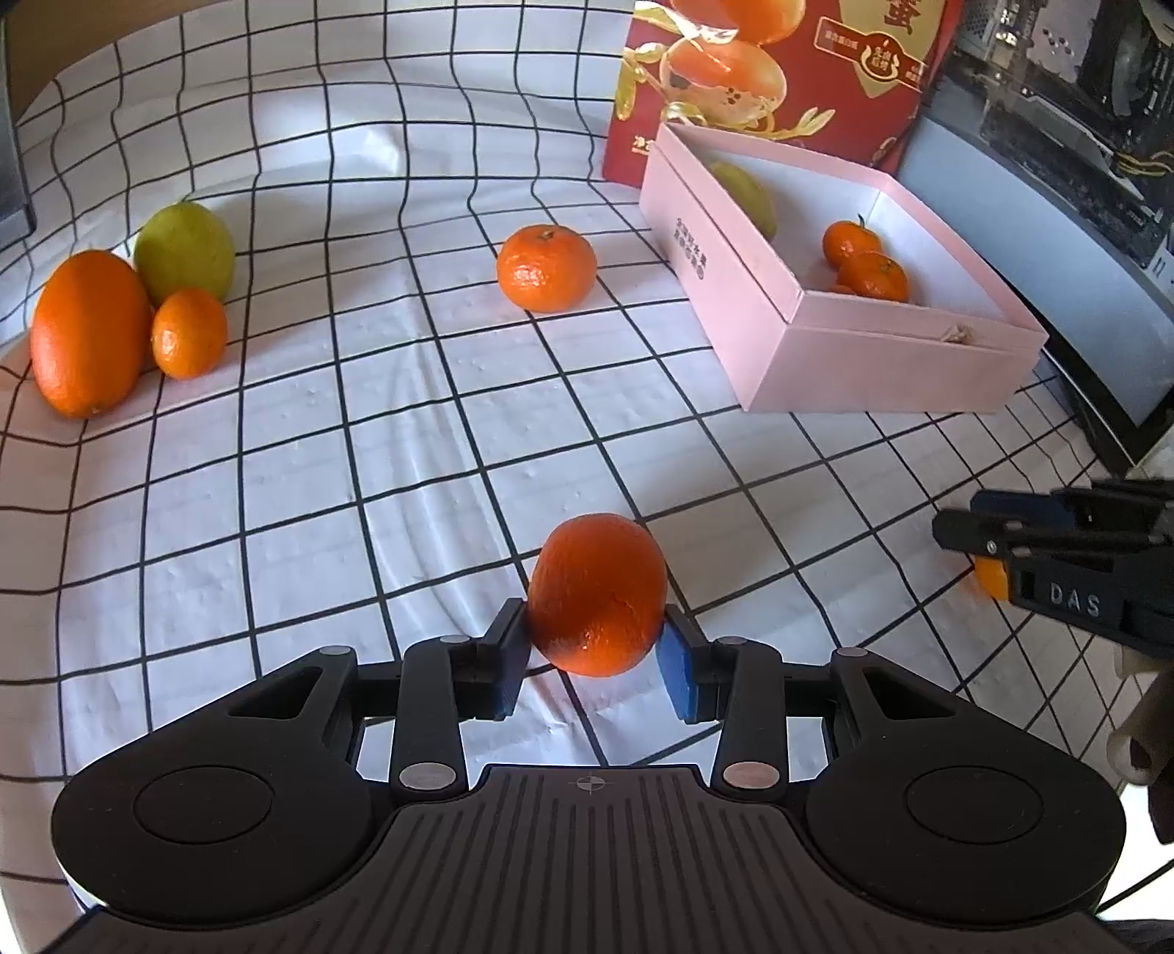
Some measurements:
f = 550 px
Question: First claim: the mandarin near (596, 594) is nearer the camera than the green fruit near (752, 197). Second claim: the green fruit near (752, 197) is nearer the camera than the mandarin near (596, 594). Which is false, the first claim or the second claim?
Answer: the second claim

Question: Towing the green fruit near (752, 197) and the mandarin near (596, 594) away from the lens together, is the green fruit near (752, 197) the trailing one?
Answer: no

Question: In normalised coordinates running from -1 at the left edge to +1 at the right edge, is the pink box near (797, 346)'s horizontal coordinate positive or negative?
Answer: positive

